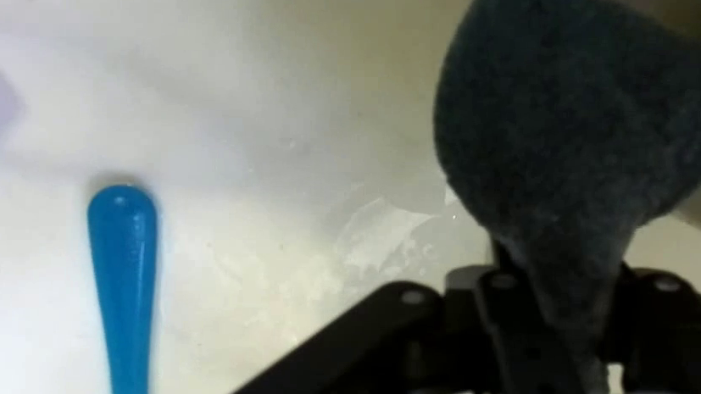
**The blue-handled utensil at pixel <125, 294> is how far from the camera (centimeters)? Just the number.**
23.6

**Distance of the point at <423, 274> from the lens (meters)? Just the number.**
0.248

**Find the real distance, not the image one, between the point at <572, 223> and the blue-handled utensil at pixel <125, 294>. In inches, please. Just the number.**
6.7

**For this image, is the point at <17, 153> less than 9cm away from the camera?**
No.

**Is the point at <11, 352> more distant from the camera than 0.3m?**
No.

